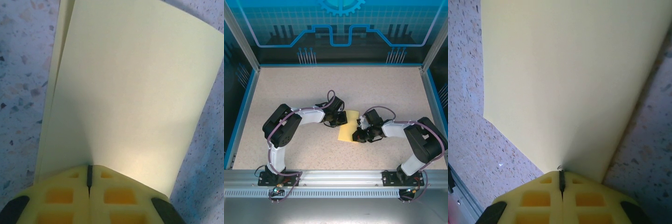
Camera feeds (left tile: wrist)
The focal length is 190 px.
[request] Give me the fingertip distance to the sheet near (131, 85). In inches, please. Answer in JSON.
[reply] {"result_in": 1.9}
